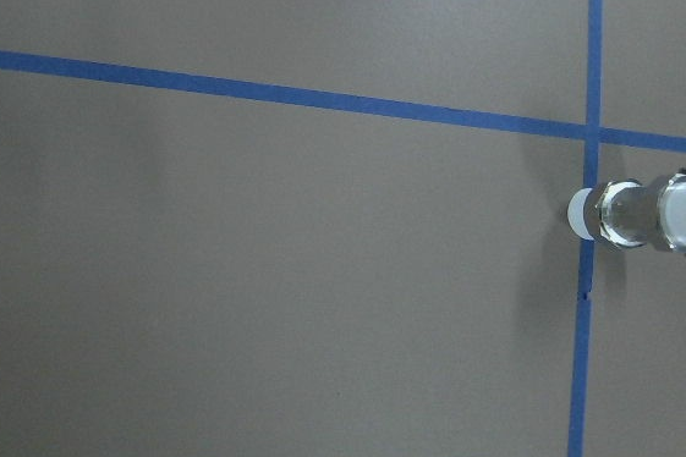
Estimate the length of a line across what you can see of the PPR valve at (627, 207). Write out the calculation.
Real span: about 3.8 cm
Edges: (627, 180), (627, 247)
Apparent span = 247 - 180 = 67 px
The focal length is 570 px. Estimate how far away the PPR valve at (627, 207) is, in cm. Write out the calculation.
Distance = focal length * real span / apparent span = 570 * 3.8 / 67 = 32.3 cm
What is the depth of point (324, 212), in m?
0.34
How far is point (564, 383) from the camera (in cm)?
35.1
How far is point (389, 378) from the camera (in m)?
0.34
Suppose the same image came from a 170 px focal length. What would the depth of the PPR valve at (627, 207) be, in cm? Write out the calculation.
Distance = focal length * real span / apparent span = 170 * 3.8 / 67 = 9.6 cm
